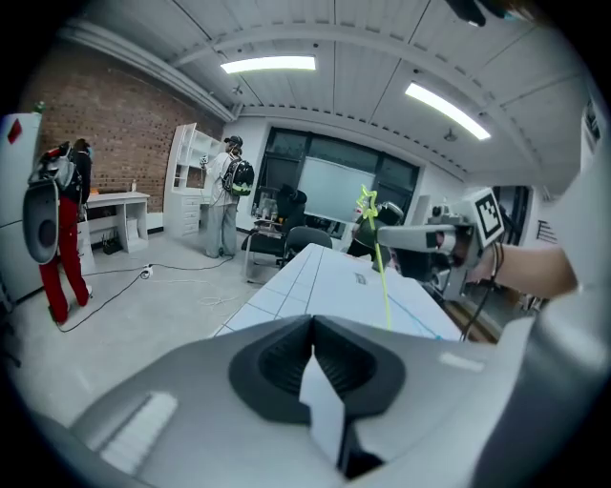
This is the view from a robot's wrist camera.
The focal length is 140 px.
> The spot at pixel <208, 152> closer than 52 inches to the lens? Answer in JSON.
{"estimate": false}
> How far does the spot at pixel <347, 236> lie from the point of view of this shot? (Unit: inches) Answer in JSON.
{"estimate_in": 106}
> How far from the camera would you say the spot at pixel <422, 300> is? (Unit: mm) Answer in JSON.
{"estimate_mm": 443}
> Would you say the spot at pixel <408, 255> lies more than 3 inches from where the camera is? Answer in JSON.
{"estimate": true}
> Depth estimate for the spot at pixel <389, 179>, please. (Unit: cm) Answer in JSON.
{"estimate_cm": 285}
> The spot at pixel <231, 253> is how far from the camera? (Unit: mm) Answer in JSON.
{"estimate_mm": 1963}
